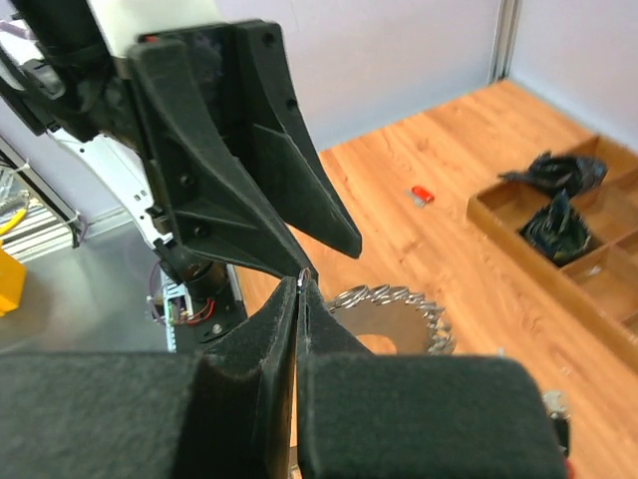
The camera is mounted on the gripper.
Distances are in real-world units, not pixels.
The segment joining the point at column 387, row 264 and the point at column 585, row 391 has a length of 0.297 m.
The segment joining the point at column 89, row 61 and the point at column 485, row 366 has a length of 0.254 m.
The segment joining the point at column 486, row 24 and the point at column 498, row 145 has a length of 0.298 m.
The range from the camera to the point at column 486, row 24 is 0.834 m.
Along the camera's viewing axis, the point at column 89, row 61 is 0.214 m out.
Ranking the point at column 387, row 264 and the point at column 585, row 391 by depth, the farther comes out as the point at column 387, row 264.
The photo places the point at column 485, row 366 at a depth of 0.033 m.
The point at column 498, row 145 is at a depth of 0.745 m.
